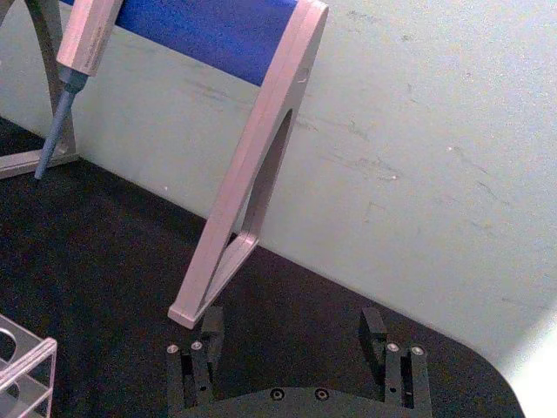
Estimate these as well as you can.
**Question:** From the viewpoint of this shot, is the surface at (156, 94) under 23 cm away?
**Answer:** no

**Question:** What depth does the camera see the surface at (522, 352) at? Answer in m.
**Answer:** 0.406 m

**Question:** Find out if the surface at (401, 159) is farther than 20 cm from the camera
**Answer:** yes

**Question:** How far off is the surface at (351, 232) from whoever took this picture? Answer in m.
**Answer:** 0.416 m

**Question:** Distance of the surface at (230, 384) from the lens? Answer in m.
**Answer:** 0.266 m

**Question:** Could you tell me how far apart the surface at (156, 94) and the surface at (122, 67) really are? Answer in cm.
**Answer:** 5.7 cm

